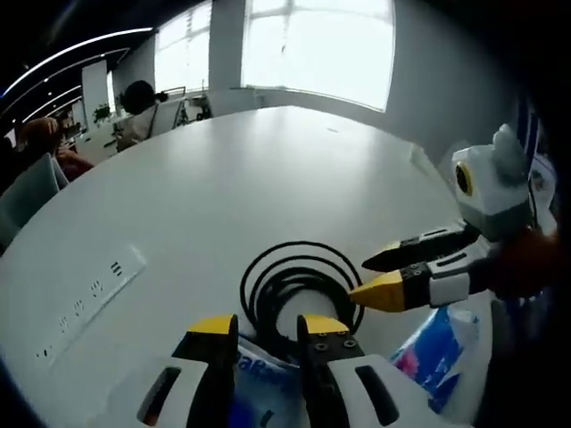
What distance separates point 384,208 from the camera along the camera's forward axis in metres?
0.300

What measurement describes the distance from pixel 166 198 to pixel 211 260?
7.08 inches

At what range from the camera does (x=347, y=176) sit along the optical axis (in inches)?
14.56

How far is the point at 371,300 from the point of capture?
12.3cm

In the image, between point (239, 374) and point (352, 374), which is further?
point (239, 374)

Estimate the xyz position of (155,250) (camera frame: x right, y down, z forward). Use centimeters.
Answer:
(-17.0, 3.5, 22.2)

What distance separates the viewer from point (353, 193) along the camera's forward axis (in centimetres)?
32.6

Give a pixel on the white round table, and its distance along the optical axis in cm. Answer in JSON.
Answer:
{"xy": [268, 169], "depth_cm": 37.4}

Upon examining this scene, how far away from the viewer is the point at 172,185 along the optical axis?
0.337 m

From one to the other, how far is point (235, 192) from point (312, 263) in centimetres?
18.2

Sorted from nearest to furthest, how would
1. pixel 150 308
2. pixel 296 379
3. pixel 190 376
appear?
1. pixel 190 376
2. pixel 296 379
3. pixel 150 308

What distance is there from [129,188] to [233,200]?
27.9 cm

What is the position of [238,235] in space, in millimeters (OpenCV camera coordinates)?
(-52, 14, 247)

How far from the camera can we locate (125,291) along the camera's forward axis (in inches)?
6.75

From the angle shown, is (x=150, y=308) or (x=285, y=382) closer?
(x=285, y=382)

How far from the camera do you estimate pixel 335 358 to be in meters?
0.065

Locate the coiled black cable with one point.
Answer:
[299,285]

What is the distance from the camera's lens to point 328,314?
0.173 metres

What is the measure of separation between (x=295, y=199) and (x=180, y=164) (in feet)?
0.994
